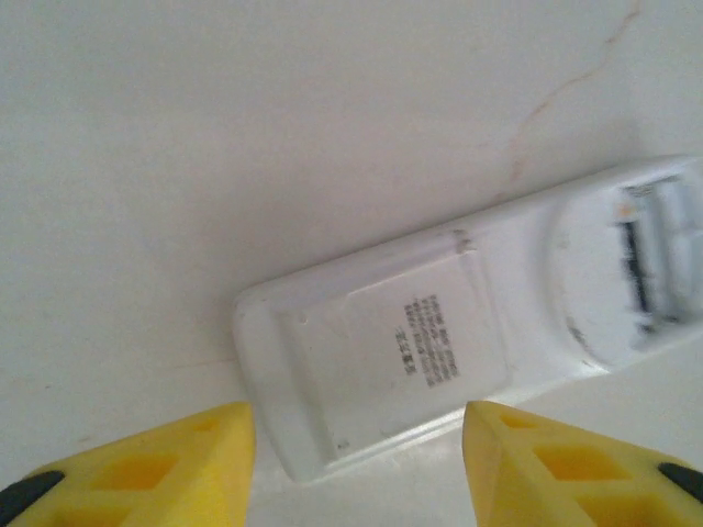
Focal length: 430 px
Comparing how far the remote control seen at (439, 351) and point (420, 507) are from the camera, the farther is point (420, 507).
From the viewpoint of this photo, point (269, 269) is 118 millimetres away.
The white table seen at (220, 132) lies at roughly 111 millimetres from the camera.
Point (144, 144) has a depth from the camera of 108 millimetres.
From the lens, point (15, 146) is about 102 millimetres away.
